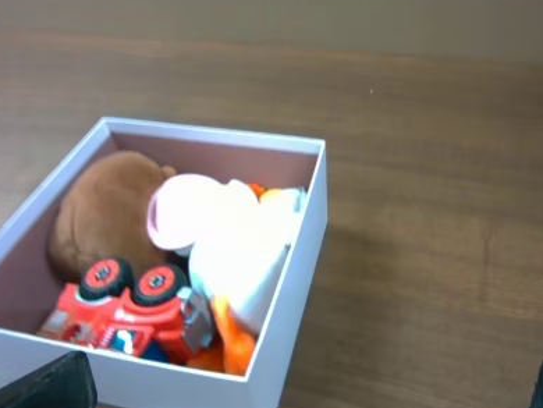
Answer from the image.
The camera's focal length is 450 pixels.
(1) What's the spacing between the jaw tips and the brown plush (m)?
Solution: 0.267 m
